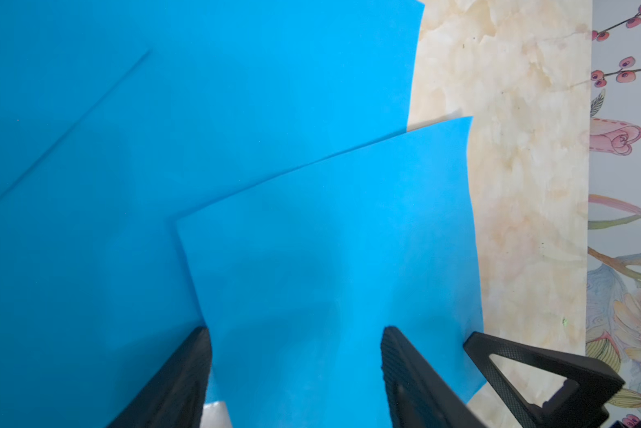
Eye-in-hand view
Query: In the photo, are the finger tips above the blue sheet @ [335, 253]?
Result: No.
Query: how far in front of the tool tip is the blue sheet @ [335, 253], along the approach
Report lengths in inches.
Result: 1.6in.
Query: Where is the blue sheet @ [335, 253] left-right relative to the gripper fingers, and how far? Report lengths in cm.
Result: I'd say 1.7cm right.
